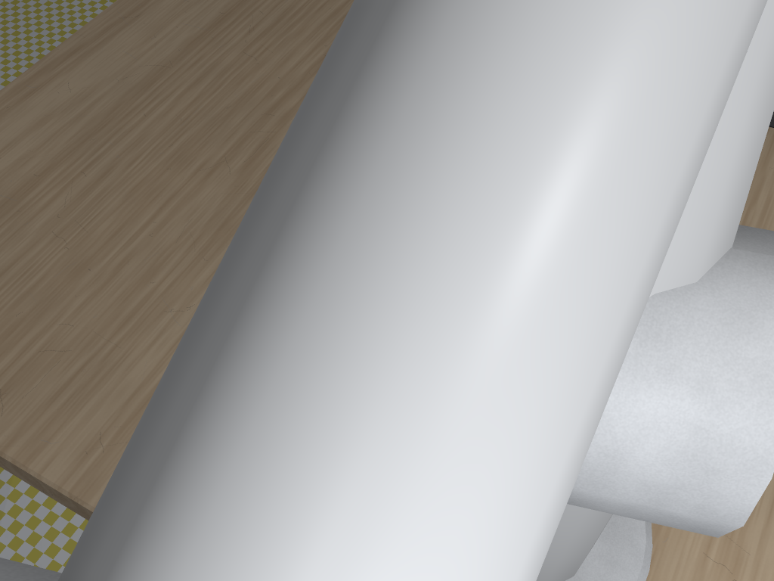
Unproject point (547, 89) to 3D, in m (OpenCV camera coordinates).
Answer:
(0.025, -0.031, 0.127)

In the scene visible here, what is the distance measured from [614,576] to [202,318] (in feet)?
0.939

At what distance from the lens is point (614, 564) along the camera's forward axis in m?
0.367

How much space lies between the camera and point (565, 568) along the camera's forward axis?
1.123 ft

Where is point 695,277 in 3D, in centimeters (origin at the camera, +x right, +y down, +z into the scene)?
(8.4, -0.4, 22.6)

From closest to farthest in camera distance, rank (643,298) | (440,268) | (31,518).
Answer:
(440,268) → (643,298) → (31,518)

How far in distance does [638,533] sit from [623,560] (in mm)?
15

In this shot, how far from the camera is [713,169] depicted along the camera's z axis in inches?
8.44

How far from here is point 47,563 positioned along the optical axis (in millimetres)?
1314

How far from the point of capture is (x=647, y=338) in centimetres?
22.2

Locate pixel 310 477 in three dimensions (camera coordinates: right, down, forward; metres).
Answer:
(-0.011, 0.026, 0.116)

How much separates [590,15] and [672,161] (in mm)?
28

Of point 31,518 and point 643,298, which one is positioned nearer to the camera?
point 643,298

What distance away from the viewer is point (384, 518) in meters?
0.115

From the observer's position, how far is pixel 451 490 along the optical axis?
118 mm

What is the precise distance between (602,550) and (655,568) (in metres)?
0.049

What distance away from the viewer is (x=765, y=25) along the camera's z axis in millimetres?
202

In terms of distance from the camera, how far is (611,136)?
0.425 ft

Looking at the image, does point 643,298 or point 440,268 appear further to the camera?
point 643,298

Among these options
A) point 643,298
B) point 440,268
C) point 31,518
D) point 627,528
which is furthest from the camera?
point 31,518

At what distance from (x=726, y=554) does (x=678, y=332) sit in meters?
0.236

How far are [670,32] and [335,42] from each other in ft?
0.196
